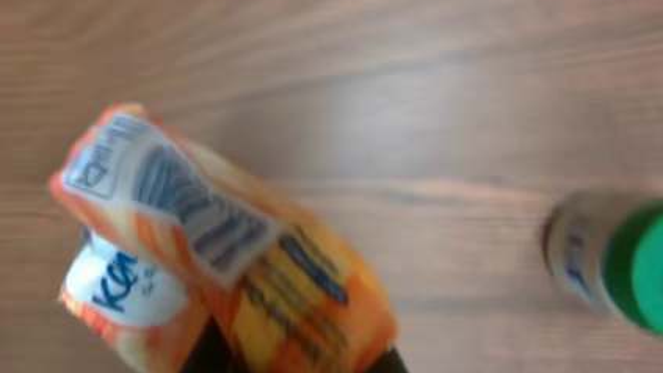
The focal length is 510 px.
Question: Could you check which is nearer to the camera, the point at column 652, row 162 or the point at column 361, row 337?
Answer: The point at column 361, row 337

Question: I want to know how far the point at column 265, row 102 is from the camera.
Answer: 12.4 in

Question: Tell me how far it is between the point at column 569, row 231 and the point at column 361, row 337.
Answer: 10.1 in

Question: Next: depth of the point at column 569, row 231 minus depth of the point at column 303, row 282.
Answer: 8.7 in

